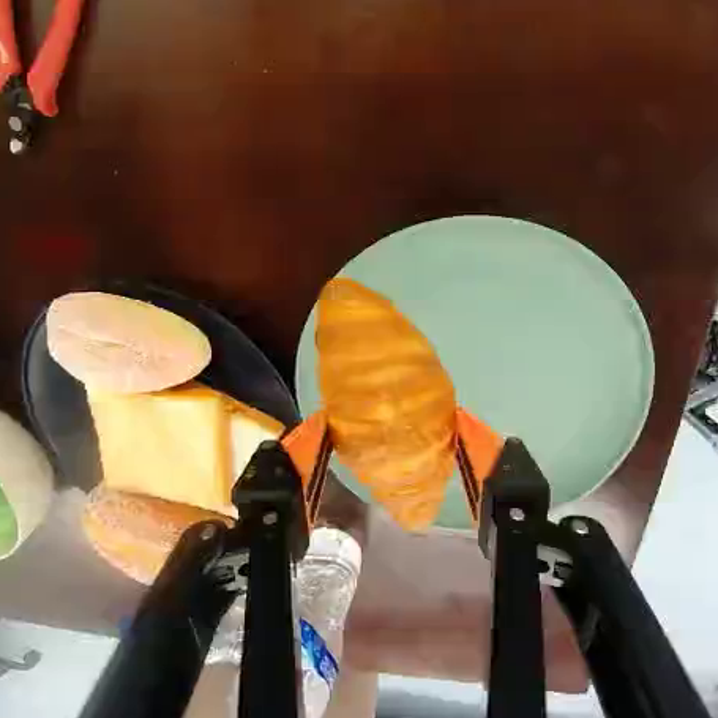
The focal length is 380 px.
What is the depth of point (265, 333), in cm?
29.7
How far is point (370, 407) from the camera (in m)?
0.17
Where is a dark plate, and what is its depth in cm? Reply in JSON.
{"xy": [239, 373], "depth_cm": 30.6}
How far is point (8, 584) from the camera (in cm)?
46.5
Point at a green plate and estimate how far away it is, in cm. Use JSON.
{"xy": [537, 330], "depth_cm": 26.4}
